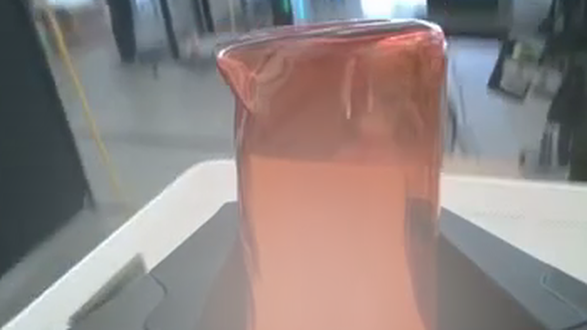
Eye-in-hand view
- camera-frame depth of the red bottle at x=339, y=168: 84 mm
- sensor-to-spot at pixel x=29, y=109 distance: 2100 mm
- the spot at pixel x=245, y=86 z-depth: 84 mm
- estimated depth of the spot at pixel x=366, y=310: 86 mm
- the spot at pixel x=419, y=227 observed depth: 86 mm
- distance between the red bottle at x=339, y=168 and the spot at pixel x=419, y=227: 16 mm
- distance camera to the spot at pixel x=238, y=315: 87 mm
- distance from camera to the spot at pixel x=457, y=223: 95 mm
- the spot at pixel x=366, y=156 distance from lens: 84 mm
